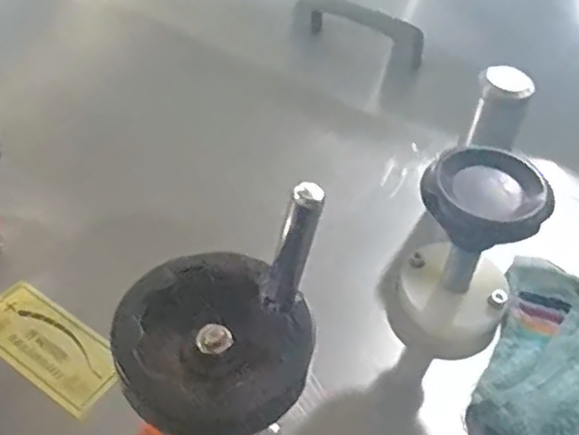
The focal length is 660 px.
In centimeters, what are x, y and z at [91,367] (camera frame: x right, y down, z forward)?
(-12.3, 9.3, 40.7)

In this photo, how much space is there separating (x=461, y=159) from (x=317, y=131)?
8.52 inches

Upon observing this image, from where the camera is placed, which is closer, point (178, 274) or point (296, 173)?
point (178, 274)

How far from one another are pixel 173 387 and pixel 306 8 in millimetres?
511

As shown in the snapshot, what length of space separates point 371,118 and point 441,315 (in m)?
0.22

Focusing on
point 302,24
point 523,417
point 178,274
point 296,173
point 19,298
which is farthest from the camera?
point 302,24

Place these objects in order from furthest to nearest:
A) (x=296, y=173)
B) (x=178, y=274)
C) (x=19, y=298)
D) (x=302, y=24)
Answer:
(x=302, y=24) > (x=296, y=173) > (x=19, y=298) > (x=178, y=274)

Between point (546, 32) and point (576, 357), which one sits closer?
point (576, 357)

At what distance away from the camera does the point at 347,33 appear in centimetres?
72.0

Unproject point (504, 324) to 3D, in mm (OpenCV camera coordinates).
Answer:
(145, 72, 446)

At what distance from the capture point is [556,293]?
46.2 cm

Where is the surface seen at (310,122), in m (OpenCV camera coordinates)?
(0.019, -0.087, 0.607)

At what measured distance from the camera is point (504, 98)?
47.3 centimetres

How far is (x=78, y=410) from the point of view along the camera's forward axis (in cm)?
39.0

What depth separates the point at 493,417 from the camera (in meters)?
0.39

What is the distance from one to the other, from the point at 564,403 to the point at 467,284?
95mm

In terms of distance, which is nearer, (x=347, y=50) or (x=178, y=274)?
(x=178, y=274)

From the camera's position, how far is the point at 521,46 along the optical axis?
2.987 feet

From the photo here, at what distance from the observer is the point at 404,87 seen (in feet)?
2.30

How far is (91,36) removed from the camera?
2.642ft

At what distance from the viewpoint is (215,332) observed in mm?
327

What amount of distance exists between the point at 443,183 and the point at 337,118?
0.732 ft

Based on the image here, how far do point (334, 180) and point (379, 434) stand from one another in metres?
0.27
